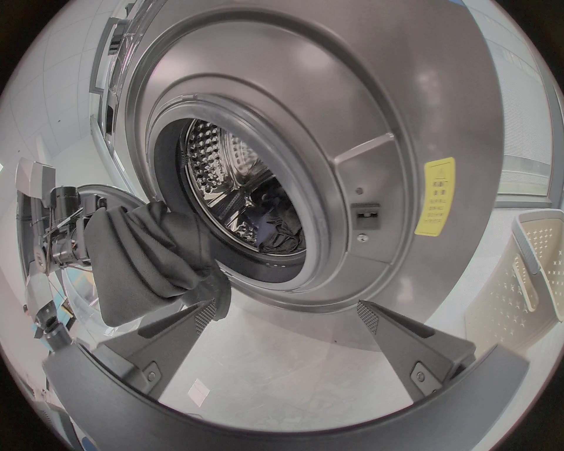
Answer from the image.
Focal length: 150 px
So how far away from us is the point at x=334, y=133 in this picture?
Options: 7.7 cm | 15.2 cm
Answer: 7.7 cm
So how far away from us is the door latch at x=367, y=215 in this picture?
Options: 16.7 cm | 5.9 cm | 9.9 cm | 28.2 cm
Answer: 9.9 cm
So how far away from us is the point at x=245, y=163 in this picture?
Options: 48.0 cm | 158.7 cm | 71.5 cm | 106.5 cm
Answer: 48.0 cm
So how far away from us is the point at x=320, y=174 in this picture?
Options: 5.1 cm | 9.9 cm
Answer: 9.9 cm
